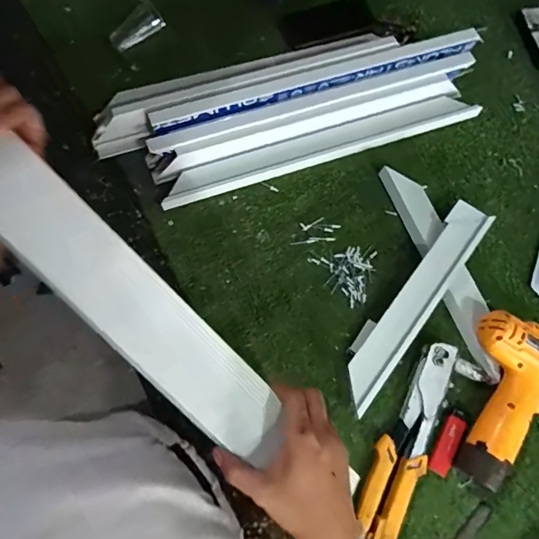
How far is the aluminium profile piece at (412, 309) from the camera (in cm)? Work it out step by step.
Edges: (478, 210), (353, 397)
Real size ≈ 29.6 cm
Apparent size = √((478 − 353)² + (397 − 210)²) = 225 px
Focal length ≈ 410 px
Distance = focal length × real size / apparent size = 410 × 29.6 / 225 = 53.9 cm
